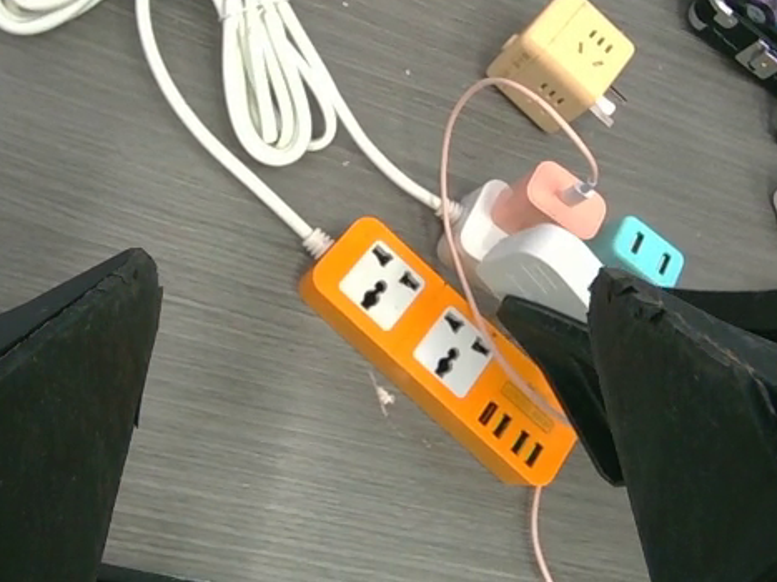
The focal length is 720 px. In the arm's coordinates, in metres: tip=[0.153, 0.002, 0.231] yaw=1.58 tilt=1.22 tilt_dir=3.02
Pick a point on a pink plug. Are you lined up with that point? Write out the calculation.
Pink plug: at (548, 197)
Where the gripper would land if it went straight down: (232, 370)
Offset right in the picture ≈ 0.139 m
Offset up in the picture ≈ 0.081 m
Picture right, in the arm's axes = (cos(yaw), sin(yaw)) = (cos(1.58), sin(1.58)) = (-0.009, 1.000)
Picture up, in the arm's axes = (-sin(yaw), cos(yaw)) = (-1.000, -0.009)
Move = offset right × picture right + offset up × picture up = 0.139 × (-0.009, 1.000) + 0.081 × (-1.000, -0.009) = (-0.082, 0.138) m
Goal = tip + move = (0.153, 0.002) + (-0.082, 0.138) = (0.071, 0.140) m
Length of the move = √((-0.082)² + 0.138²) = 0.161 m
Lined up (within 0.02 m)? 0.161 ≥ 0.02, so no
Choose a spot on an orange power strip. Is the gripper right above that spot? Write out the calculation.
Orange power strip: at (386, 303)
Where the gripper would land if it went straight down: (232, 370)
Offset right in the picture ≈ 0.069 m
Offset up in the picture ≈ 0.031 m
Picture right, in the arm's axes = (cos(yaw), sin(yaw)) = (cos(1.58), sin(1.58)) = (-0.009, 1.000)
Picture up, in the arm's axes = (-sin(yaw), cos(yaw)) = (-1.000, -0.009)
Move = offset right × picture right + offset up × picture up = 0.069 × (-0.009, 1.000) + 0.031 × (-1.000, -0.009) = (-0.032, 0.069) m
Goal = tip + move = (0.153, 0.002) + (-0.032, 0.069) = (0.121, 0.071) m
Length of the move = √((-0.032)² + 0.069²) = 0.076 m
Lined up (within 0.02 m)? 0.076 ≥ 0.02, so no
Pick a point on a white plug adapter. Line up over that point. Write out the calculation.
White plug adapter: at (538, 266)
Where the gripper would land if it went straight down: (232, 370)
Offset right in the picture ≈ 0.088 m
Offset up in the picture ≈ 0.027 m
Picture right, in the arm's axes = (cos(yaw), sin(yaw)) = (cos(1.58), sin(1.58)) = (-0.009, 1.000)
Picture up, in the arm's axes = (-sin(yaw), cos(yaw)) = (-1.000, -0.009)
Move = offset right × picture right + offset up × picture up = 0.088 × (-0.009, 1.000) + 0.027 × (-1.000, -0.009) = (-0.028, 0.088) m
Goal = tip + move = (0.153, 0.002) + (-0.028, 0.088) = (0.125, 0.090) m
Length of the move = √((-0.028)² + 0.088²) = 0.092 m
Lined up to begin with (within 0.02 m)? 0.092 ≥ 0.02, so no
